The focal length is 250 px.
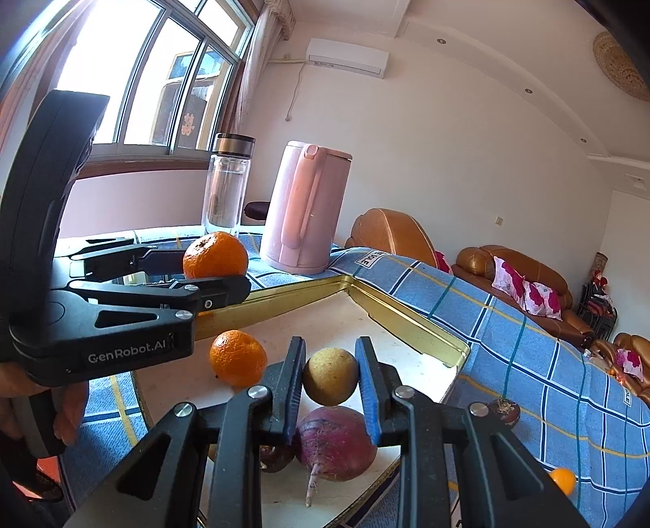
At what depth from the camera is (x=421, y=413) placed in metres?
0.063

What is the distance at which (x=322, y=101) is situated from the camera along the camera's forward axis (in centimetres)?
200.6

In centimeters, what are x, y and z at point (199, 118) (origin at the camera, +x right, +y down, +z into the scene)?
(-108.3, -135.5, 157.1)

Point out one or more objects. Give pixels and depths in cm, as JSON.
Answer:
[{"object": "small round fruit", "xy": [330, 376], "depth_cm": 9.7}, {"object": "beetroot", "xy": [335, 443], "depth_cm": 11.5}]

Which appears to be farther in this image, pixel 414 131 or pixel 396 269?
pixel 414 131

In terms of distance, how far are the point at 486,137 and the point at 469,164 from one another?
43.8 cm

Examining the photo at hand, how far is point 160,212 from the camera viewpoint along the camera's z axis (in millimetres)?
1329

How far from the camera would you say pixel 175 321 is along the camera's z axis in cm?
8.1

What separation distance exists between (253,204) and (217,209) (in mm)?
1899

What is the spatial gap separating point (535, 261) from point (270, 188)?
3.164 meters

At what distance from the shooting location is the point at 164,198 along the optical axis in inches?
51.95

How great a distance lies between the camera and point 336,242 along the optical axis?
256.3 centimetres

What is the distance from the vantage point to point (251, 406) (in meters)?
0.068

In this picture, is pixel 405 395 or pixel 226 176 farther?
pixel 226 176

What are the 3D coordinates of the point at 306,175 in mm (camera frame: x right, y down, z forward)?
(-29, -146, 326)

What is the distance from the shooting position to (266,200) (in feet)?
8.011

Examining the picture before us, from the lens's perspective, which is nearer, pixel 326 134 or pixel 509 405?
pixel 509 405

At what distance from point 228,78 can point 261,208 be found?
4.190 ft
